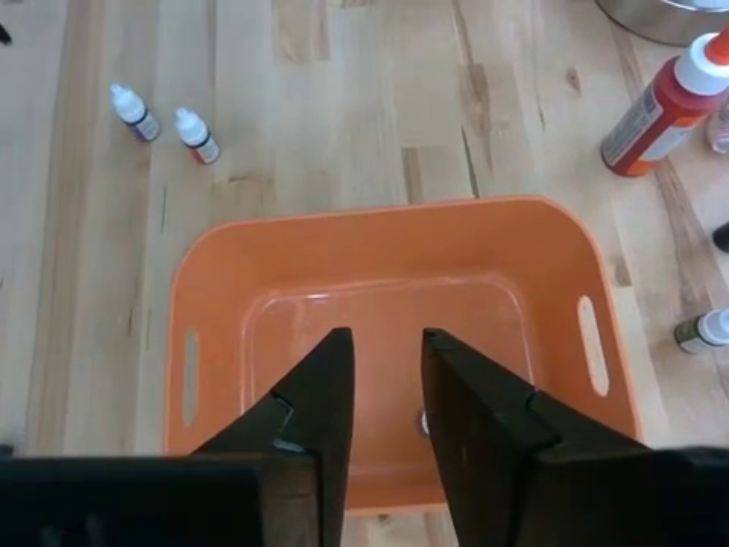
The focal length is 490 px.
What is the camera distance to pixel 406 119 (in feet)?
1.149

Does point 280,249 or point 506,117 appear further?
point 506,117

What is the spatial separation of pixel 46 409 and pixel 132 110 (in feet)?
0.649

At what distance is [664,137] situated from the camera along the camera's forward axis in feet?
0.941

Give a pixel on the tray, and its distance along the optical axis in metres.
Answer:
(383, 266), 0.294 metres

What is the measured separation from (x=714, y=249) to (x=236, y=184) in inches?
12.32

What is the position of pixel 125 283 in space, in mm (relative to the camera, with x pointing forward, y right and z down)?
(320, -157, 6)

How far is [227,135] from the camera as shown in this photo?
0.351 metres

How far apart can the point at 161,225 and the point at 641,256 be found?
1.027 ft

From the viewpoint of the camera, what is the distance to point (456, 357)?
0.304 feet

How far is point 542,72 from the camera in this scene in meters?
0.359

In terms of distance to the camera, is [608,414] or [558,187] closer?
[608,414]

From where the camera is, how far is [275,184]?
338mm

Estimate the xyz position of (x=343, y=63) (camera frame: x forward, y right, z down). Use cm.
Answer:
(36.6, -1.5, -15.6)

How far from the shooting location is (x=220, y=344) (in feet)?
0.912

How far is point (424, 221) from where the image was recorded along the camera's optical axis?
25.2 cm

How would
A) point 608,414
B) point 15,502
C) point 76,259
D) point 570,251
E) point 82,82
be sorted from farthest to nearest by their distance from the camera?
point 82,82 > point 76,259 > point 570,251 > point 608,414 > point 15,502

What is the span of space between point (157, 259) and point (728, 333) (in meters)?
0.335
